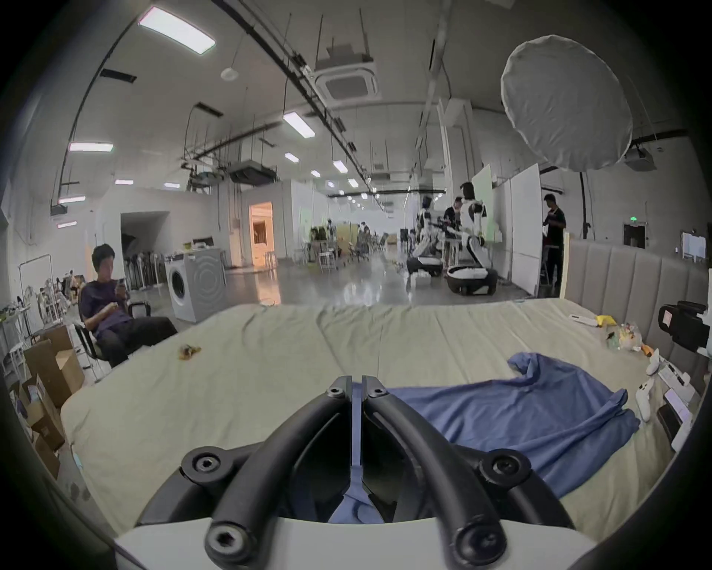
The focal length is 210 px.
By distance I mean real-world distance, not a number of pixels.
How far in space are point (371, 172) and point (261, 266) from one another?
5404 mm

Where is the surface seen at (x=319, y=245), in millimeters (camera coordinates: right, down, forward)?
(-1069, -1191, 6079)

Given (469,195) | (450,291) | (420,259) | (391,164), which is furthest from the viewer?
(391,164)

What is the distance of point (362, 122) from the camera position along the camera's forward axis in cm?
563.6

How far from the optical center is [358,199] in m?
7.263

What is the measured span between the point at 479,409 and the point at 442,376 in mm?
138

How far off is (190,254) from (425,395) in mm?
2510

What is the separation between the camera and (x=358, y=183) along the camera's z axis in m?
7.317

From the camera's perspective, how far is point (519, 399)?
0.326 m

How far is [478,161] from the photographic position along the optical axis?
190.58 inches

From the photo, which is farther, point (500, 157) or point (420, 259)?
point (500, 157)

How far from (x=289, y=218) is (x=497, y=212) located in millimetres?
6081

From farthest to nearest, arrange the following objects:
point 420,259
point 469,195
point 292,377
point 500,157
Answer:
point 500,157
point 420,259
point 469,195
point 292,377

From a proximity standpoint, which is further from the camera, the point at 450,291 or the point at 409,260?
the point at 409,260

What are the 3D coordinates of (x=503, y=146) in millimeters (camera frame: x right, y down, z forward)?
(4914, -4650, 4874)

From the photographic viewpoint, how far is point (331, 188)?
7.418 metres

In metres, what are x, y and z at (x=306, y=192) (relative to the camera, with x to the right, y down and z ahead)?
(-1.826, -3.439, 7.150)

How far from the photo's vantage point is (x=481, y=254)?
261.1cm

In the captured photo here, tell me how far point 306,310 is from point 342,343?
0.384 m

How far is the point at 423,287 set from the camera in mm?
3246

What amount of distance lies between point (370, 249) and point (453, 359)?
6733 mm

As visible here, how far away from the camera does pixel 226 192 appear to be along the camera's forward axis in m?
6.180

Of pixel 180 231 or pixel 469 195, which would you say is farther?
pixel 180 231
